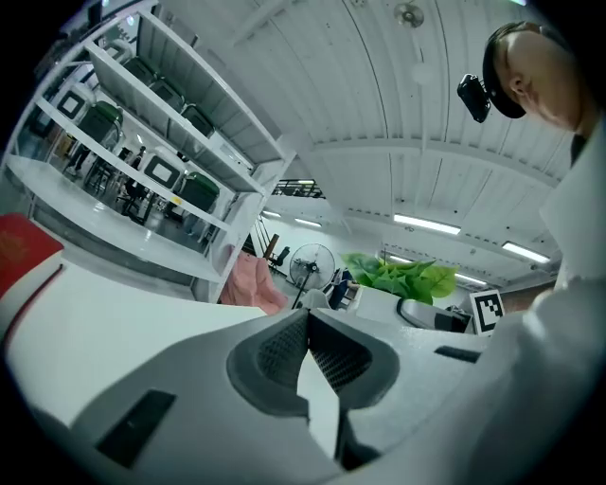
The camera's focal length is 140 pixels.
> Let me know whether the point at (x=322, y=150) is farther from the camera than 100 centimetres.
yes
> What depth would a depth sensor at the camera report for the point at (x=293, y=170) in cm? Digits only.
493
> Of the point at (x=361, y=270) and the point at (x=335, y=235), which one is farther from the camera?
point at (x=335, y=235)
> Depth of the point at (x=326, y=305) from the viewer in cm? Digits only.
168
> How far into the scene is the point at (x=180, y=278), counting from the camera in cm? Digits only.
131
